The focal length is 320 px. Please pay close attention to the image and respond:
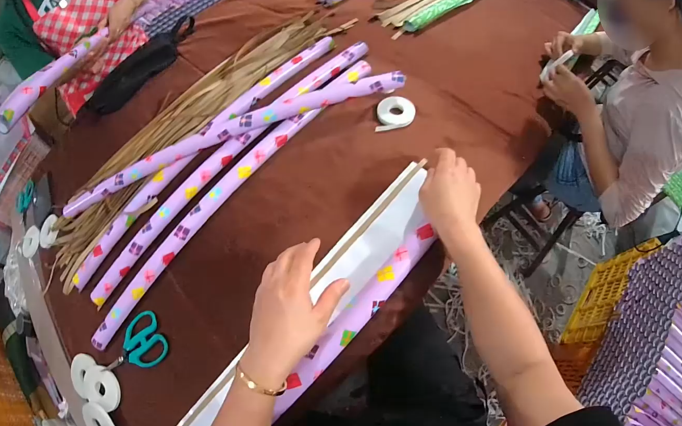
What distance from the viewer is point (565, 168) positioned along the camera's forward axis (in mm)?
671

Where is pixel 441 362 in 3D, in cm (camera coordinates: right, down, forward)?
(17.3, 25.8, 48.9)

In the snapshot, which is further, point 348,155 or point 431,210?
point 348,155

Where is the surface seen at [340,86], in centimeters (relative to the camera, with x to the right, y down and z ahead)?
(-0.2, -20.7, 49.4)

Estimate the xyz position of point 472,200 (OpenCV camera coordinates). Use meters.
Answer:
(0.170, -0.019, 0.392)

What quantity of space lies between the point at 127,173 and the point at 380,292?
0.464 metres

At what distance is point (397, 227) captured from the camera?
44.0cm

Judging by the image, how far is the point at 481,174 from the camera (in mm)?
493

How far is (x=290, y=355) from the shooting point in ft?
0.888

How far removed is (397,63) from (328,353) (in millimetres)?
538

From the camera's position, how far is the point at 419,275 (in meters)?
0.415

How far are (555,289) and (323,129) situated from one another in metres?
1.178

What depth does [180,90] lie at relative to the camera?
611 mm

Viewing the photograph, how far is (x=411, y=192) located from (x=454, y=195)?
8.4cm

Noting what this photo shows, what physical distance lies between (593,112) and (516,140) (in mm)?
182

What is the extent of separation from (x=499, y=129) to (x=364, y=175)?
0.259 m

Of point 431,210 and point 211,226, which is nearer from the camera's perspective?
point 431,210

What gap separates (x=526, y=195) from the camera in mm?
1059

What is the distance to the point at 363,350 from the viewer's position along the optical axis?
387 mm

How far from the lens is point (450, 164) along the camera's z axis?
400mm
